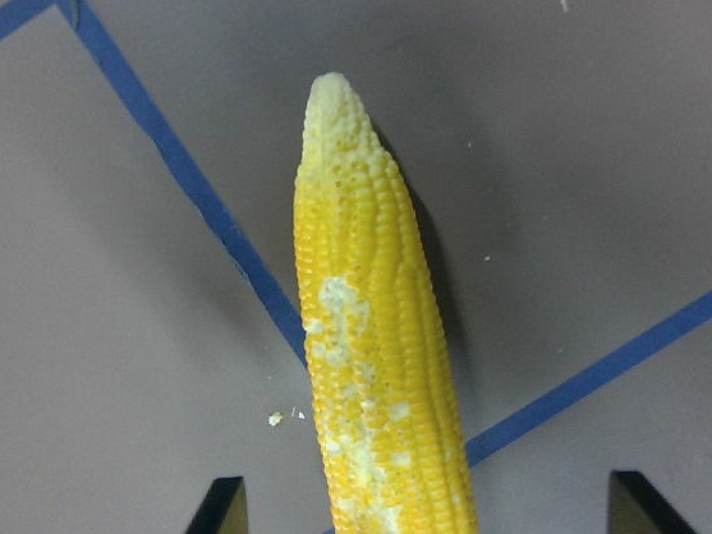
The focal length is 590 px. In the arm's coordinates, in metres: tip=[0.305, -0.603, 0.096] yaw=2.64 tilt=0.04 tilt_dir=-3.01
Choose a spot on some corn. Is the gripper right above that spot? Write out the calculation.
Corn: pixel (386, 411)
Spot straight below the gripper: (411, 439)
Error right in the image ≈ -0.008 m
Error up in the image ≈ 0.010 m
Image right, in the arm's axes = (cos(yaw), sin(yaw)) = (cos(2.64), sin(2.64)) = (-0.877, 0.481)
Image up, in the arm's axes = (-sin(yaw), cos(yaw)) = (-0.481, -0.877)
Move = error right × image right + error up × image up = -0.008 × (-0.877, 0.481) + 0.010 × (-0.481, -0.877) = (0.002, -0.013) m
Target = tip + move = (0.305, -0.603) + (0.002, -0.013) = (0.307, -0.616) m
Length of the move = √(0.002² + (-0.013)²) = 0.013 m
Lined up (within 0.02 m)? 0.013 < 0.02, so yes
